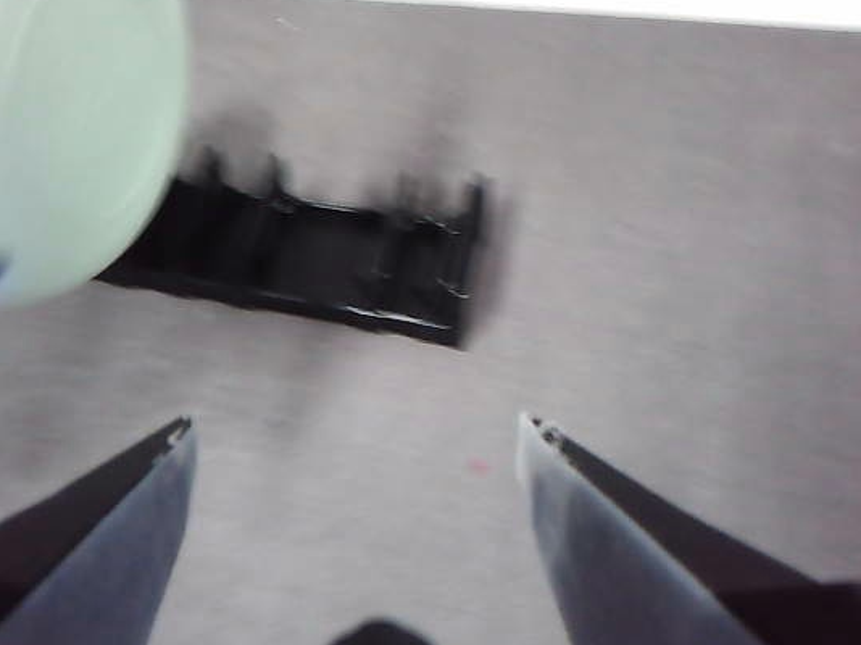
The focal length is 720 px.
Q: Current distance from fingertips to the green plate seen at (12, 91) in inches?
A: Looks like 8.8 inches.
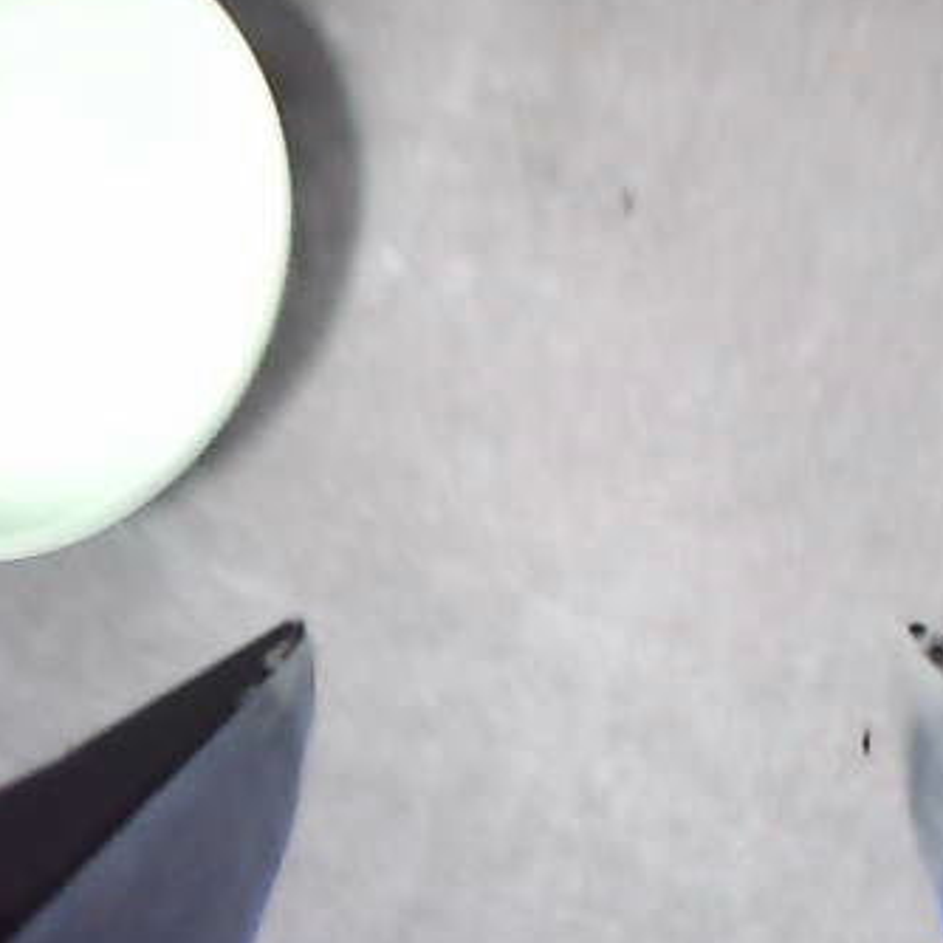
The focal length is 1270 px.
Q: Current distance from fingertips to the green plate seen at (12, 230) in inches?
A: Looks like 14.2 inches.
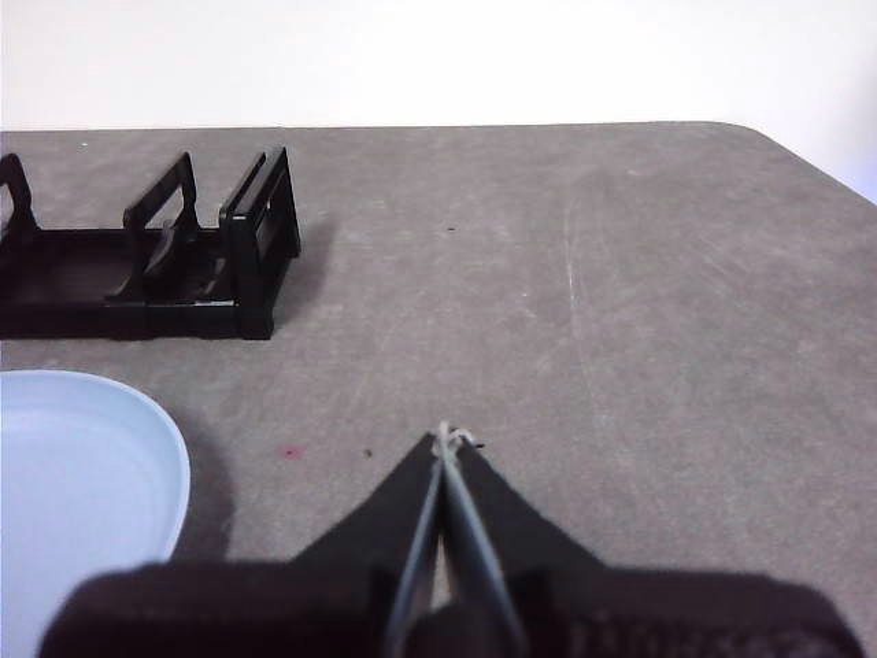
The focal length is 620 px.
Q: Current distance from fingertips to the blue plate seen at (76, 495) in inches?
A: Looks like 8.4 inches.
